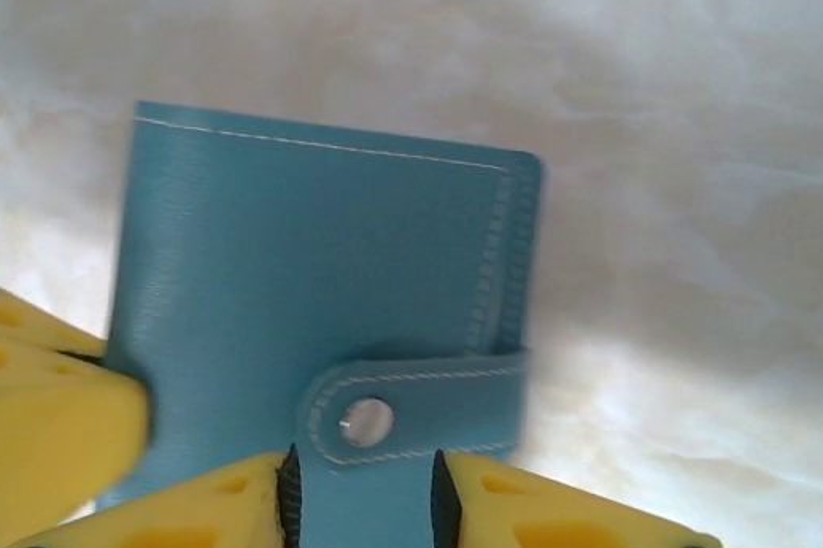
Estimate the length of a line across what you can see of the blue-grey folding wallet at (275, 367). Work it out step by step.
Physical size ≈ 8.2 cm
Opposite edges: (108, 346), (523, 399)
Size in pixels = √((523 - 108)² + (399 - 346)²) = 418 px
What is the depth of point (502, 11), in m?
0.15
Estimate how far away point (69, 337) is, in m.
0.11
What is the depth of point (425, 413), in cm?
11.9
